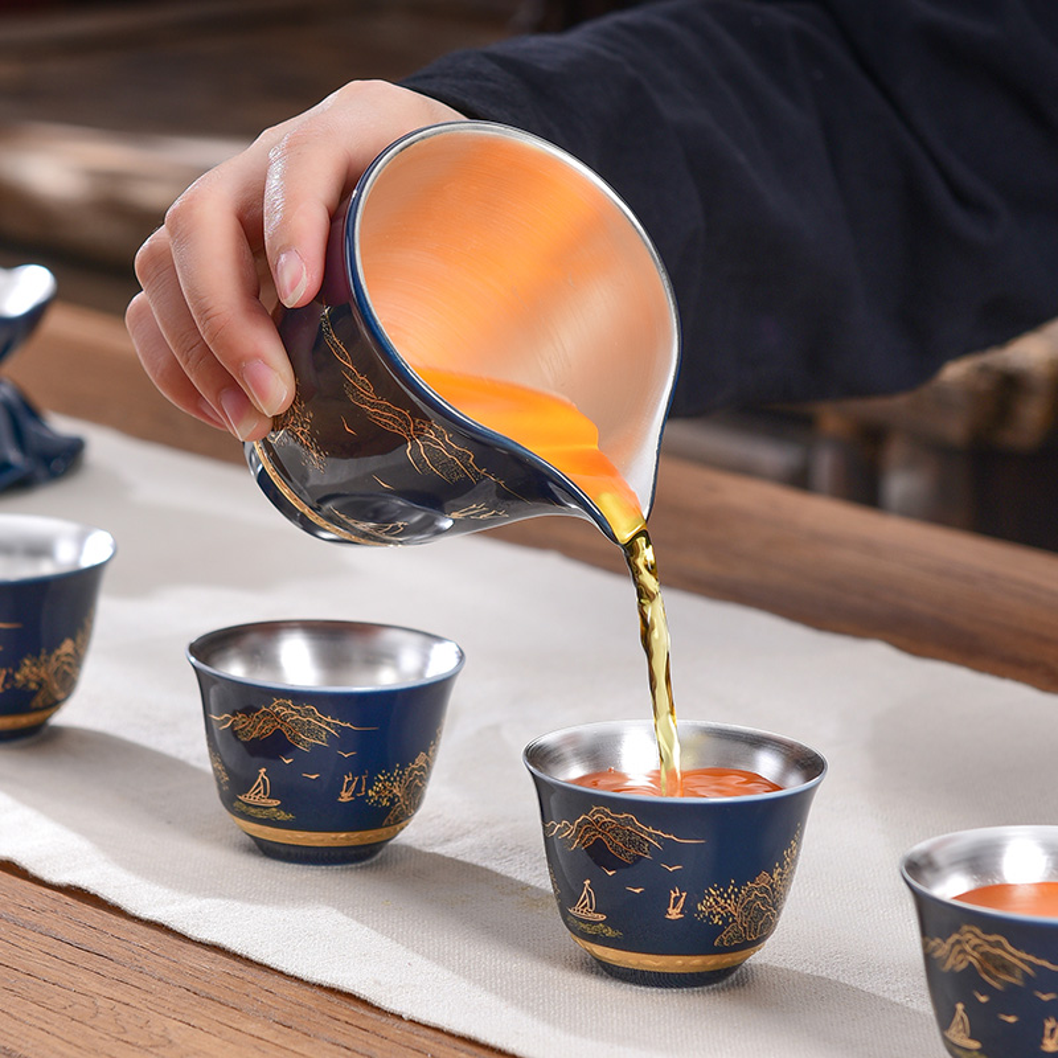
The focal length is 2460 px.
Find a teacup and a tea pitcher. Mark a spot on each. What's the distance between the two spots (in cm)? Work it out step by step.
Teacup: pixel (672, 848), depth ≈ 50.4 cm
Tea pitcher: pixel (472, 316), depth ≈ 58.5 cm
Difference across the image ≈ 12.3 cm
Depth difference = 58.5 − 50.4 = 8.1 cm
Distance = √(difference across the image² + depth difference²) = √(12.3² + 8.1²) = 14.7 cm
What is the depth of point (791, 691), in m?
0.70
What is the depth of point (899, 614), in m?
0.77
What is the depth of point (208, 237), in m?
0.55
